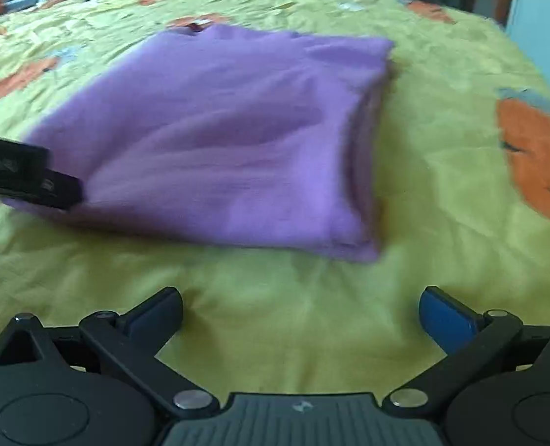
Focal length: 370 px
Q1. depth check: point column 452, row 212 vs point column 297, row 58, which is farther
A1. Point column 297, row 58.

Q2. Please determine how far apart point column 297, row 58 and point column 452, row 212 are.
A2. 178 mm.

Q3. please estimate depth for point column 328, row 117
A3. 210 mm.

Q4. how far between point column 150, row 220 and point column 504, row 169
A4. 217 mm.

